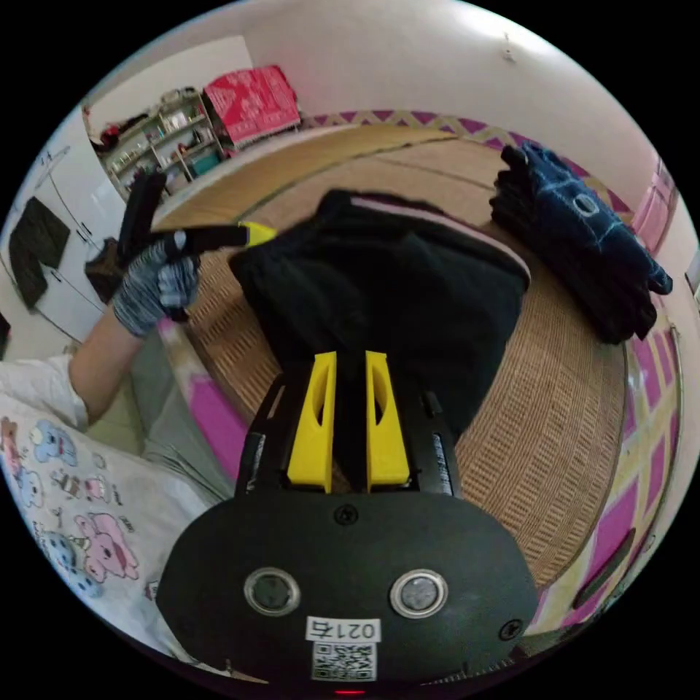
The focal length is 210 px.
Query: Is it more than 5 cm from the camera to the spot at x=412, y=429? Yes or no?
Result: Yes
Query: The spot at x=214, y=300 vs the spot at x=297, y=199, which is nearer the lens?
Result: The spot at x=214, y=300
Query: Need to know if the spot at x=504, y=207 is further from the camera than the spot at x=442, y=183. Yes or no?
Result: No
